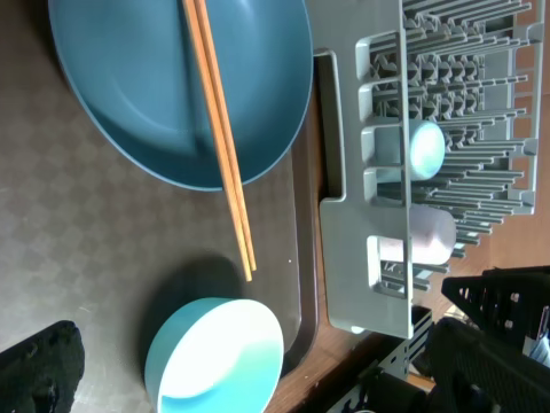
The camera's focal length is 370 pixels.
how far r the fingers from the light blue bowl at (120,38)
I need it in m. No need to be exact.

0.23 m

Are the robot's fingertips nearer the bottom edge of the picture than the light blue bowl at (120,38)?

yes

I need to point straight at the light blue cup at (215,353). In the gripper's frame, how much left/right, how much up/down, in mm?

left: 32 mm; down: 192 mm

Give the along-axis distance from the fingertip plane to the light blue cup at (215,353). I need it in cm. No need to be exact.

17 cm

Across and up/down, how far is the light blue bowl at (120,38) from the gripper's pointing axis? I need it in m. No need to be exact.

left: 0.09 m; up: 0.06 m

